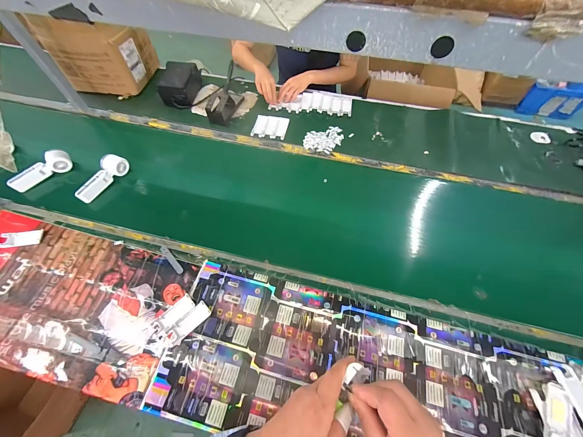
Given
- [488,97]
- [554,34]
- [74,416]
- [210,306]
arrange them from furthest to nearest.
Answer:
[488,97]
[74,416]
[210,306]
[554,34]

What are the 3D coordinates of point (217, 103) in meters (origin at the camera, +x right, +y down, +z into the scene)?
(-0.263, -0.407, 0.899)

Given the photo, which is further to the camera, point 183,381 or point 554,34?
point 183,381

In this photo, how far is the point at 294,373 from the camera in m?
0.53

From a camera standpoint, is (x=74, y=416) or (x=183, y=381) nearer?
(x=183, y=381)

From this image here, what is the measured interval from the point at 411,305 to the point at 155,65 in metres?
1.28

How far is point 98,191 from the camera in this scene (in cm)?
77.3

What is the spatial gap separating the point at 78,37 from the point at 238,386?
3.781 ft

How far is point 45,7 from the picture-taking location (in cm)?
22.1

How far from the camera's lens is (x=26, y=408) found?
1.08m

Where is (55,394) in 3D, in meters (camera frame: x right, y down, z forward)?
(-0.850, 0.631, 0.912)

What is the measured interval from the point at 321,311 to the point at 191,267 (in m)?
0.34

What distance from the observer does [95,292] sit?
61.9 centimetres

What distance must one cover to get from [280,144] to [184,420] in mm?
771

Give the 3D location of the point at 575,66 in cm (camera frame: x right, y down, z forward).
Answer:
(18.5, -9.9, 16.5)

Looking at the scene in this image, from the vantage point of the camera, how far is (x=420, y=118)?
36.11 inches

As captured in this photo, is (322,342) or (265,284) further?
(265,284)

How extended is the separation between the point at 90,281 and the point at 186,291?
9.77 inches

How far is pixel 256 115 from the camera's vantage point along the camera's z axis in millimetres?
933

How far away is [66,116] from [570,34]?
141.4cm

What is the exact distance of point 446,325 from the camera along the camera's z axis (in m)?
0.58

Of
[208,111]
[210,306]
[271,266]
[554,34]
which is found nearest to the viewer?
[554,34]

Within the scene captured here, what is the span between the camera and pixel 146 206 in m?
0.94
